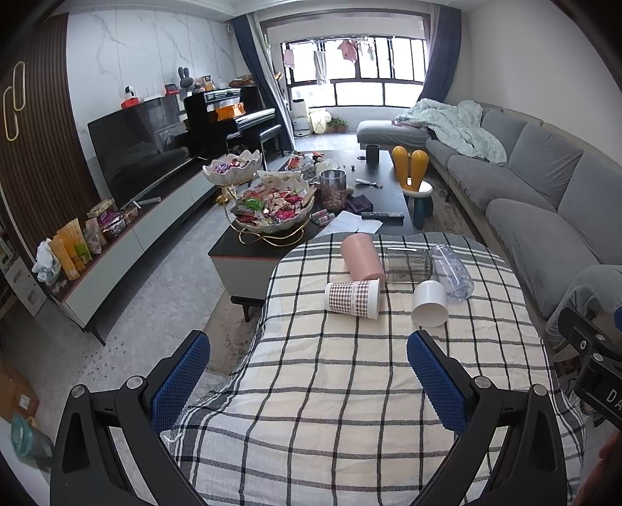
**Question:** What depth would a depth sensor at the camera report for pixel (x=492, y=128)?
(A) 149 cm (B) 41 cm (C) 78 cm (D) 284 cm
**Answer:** A

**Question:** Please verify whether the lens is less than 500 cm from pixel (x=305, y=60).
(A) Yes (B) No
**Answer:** A

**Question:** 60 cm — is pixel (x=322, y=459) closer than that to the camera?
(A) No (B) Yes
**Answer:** B

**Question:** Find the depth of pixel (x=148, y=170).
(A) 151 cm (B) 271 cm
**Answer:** A

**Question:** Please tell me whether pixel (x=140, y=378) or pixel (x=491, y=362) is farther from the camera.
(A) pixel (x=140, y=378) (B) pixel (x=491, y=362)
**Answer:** B

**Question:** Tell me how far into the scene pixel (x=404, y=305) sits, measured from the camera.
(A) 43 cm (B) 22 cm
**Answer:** A

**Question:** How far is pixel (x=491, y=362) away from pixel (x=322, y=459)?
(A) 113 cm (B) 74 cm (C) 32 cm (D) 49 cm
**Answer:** C

